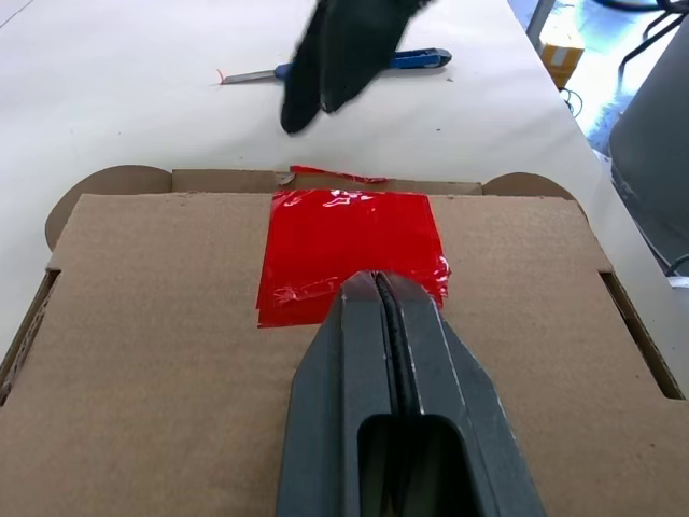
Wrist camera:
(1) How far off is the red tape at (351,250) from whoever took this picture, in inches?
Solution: 4.4 inches
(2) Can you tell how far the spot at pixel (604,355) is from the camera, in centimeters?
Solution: 10.0 centimeters
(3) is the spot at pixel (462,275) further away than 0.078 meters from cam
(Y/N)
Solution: Y
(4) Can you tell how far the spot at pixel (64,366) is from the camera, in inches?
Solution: 3.6 inches
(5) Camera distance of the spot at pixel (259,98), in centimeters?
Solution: 29.2 centimeters
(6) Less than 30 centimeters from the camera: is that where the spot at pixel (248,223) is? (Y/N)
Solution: Y
